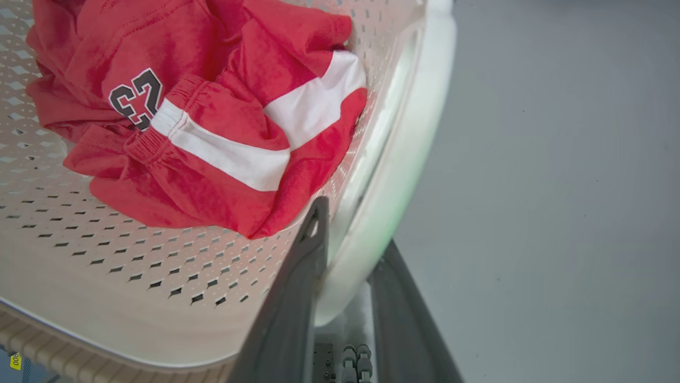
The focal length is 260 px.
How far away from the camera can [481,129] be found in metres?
0.432

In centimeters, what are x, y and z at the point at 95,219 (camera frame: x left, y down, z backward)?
(18.7, 2.4, -19.5)

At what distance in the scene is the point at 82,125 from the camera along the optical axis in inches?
8.61

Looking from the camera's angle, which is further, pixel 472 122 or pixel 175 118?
pixel 472 122

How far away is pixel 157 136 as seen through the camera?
190 millimetres

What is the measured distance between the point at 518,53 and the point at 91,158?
23.23 inches

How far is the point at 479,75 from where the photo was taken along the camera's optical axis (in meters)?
0.428

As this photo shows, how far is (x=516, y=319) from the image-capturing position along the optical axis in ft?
1.471

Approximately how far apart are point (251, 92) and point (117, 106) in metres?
0.096

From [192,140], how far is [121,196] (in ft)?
0.273

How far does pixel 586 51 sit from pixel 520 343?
1.719 feet

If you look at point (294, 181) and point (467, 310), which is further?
point (467, 310)

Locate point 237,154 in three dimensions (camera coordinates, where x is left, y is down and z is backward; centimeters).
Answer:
(7.5, -2.5, -19.6)

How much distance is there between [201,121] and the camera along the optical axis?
190 mm

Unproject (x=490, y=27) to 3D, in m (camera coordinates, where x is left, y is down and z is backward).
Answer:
(-0.255, -0.268, -0.425)

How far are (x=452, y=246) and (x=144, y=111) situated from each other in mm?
450

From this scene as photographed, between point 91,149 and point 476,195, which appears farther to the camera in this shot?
point 476,195

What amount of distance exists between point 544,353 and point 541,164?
34.1cm

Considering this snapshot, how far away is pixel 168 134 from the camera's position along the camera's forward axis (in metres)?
0.188

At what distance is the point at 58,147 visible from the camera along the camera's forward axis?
0.726 ft

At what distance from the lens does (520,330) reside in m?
0.449
